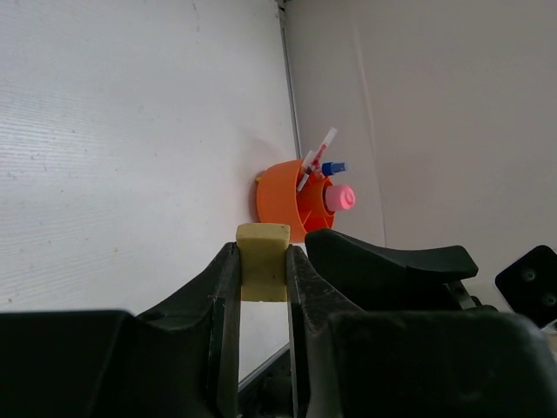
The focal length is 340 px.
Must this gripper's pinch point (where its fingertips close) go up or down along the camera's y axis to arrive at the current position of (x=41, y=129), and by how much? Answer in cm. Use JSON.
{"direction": "up", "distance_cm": 9.6}

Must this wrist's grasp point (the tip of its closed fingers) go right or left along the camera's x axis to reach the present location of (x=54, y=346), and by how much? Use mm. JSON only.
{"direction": "left", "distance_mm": 16}

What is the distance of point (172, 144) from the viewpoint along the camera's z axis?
451 millimetres

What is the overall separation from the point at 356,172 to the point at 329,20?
350 millimetres

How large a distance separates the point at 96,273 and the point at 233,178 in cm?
26.1

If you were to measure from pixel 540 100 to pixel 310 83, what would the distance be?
1.479ft

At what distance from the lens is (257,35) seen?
648 mm

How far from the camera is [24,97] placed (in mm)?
309

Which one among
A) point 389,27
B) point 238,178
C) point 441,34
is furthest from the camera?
point 389,27

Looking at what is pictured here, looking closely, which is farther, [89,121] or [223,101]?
[223,101]

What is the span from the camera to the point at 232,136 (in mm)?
560

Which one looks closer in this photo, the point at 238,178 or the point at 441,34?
the point at 238,178

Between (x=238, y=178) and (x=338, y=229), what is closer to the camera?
(x=238, y=178)

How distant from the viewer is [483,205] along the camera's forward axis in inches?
25.61

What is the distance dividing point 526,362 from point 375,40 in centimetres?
80.7

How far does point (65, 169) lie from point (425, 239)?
2.116ft

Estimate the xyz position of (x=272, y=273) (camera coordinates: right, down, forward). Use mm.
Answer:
(-3, 25, 144)

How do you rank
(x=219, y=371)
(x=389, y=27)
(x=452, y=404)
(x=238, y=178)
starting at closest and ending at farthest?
(x=452, y=404), (x=219, y=371), (x=238, y=178), (x=389, y=27)

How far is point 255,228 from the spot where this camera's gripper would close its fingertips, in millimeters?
13

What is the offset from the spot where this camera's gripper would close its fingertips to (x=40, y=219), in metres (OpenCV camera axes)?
(-0.216, -0.011, 0.162)

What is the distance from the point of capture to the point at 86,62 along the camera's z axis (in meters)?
0.360

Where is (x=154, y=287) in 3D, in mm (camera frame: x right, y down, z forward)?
(-152, 89, 409)

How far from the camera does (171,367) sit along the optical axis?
5.4 centimetres

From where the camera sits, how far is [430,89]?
0.675 metres

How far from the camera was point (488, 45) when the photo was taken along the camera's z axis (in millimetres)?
614

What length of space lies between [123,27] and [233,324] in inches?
16.67

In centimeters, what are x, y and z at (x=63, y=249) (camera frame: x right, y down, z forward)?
(-21.0, 3.4, 32.6)
